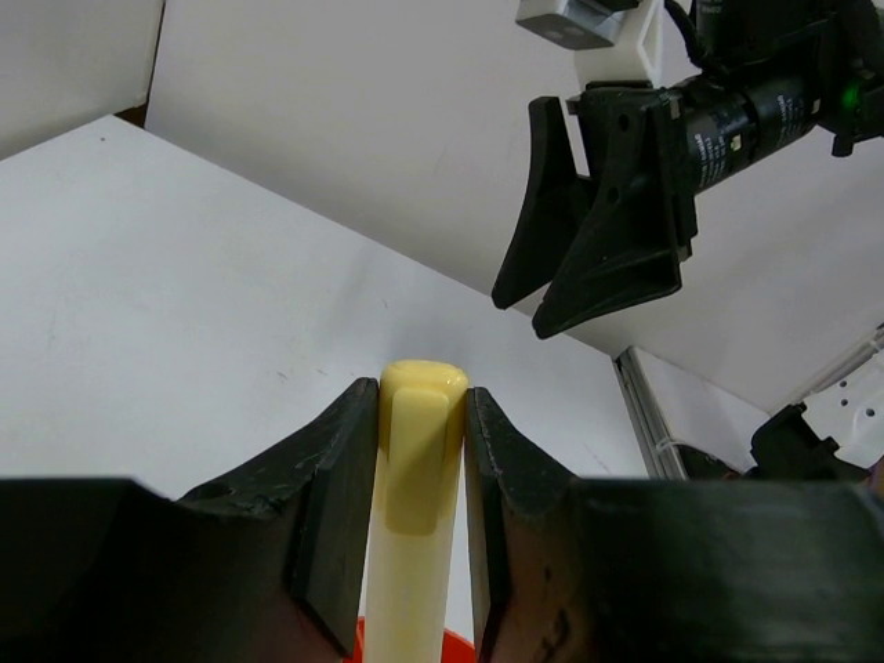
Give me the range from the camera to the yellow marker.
13.7 cm
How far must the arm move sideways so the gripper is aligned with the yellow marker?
0.1 cm to the right
